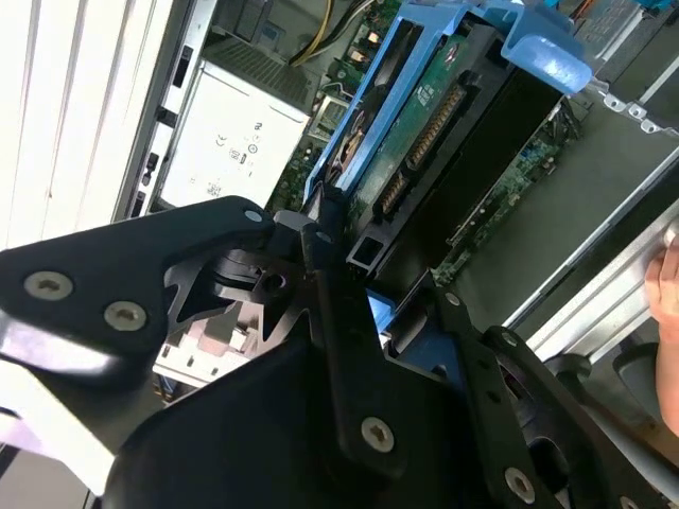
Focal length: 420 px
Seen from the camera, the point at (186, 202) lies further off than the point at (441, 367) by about 23 centimetres.
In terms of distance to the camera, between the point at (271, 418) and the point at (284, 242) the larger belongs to the point at (284, 242).
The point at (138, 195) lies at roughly 32 centimetres from the camera.
